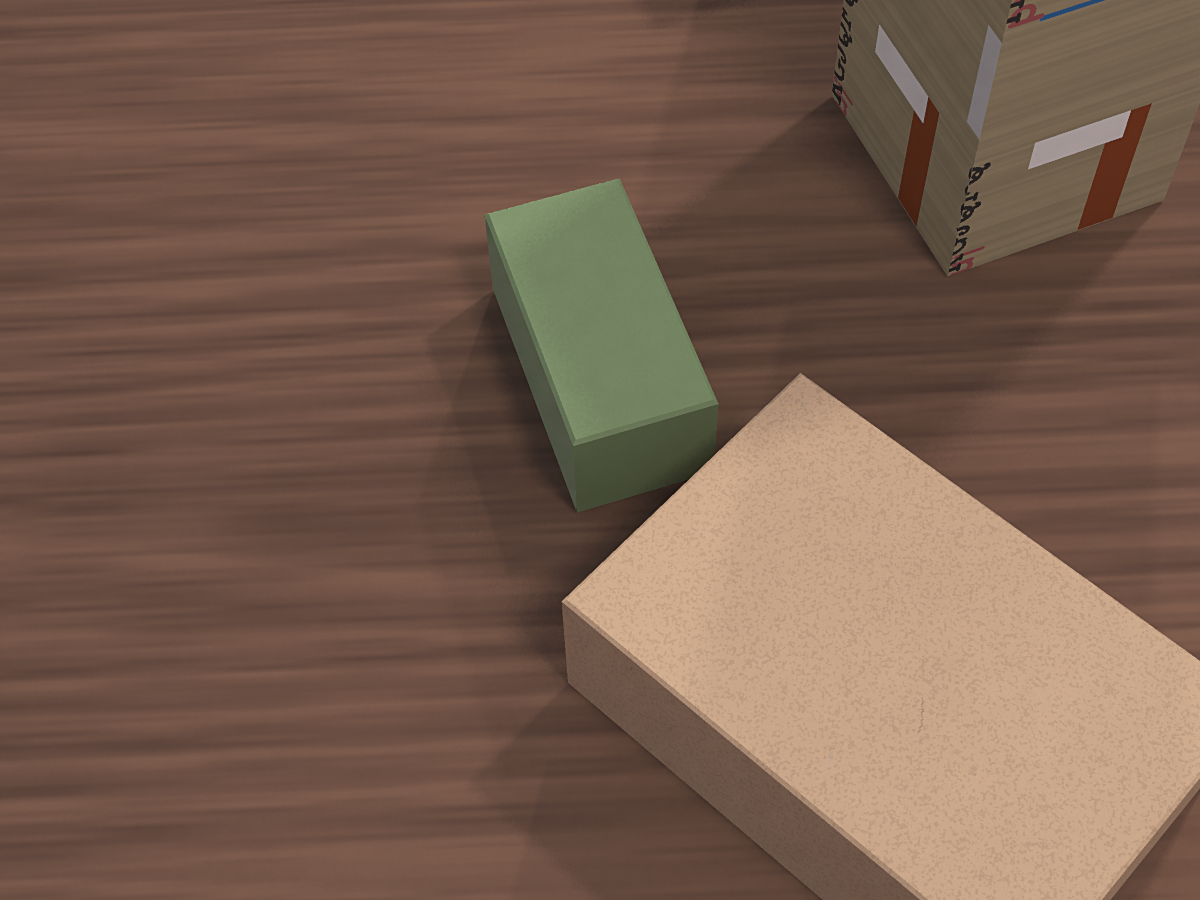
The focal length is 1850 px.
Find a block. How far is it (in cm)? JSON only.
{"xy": [601, 344], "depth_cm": 44.3}
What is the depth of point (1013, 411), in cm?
47.0
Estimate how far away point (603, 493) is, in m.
0.452
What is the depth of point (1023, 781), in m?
0.373
